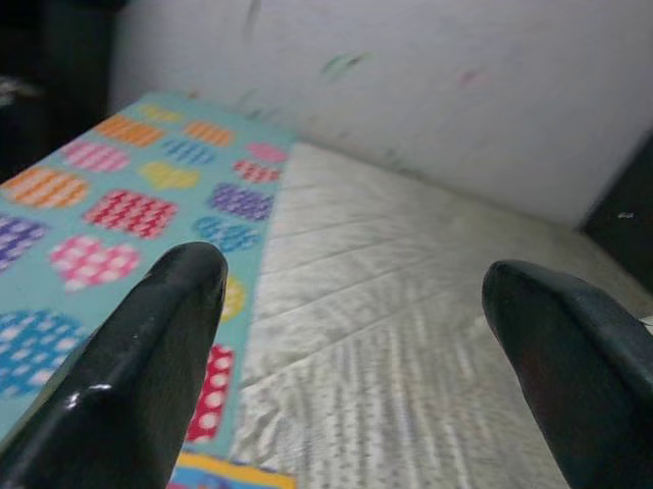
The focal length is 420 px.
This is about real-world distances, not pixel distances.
direct distance pixel (629, 320)–pixel (184, 168) = 98 cm
pixel (184, 168) camera range = 95 cm
Distance (pixel (269, 231), pixel (353, 471)) = 50 cm
proximity winner pixel (629, 320) vs pixel (13, 289) = Pixel (629, 320)
